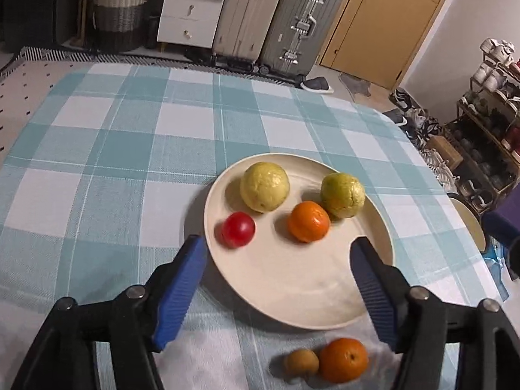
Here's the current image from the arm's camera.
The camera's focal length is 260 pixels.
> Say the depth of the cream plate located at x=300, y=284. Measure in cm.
About 28.0 cm.
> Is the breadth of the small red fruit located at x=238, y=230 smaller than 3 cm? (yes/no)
No.
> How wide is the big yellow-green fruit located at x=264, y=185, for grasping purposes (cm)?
About 6.1 cm.
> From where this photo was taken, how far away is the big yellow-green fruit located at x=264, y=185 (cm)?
About 30.1 cm.
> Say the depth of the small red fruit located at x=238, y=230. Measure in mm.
About 273 mm.
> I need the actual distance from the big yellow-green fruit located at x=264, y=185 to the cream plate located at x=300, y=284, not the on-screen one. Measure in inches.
About 4.8 in.
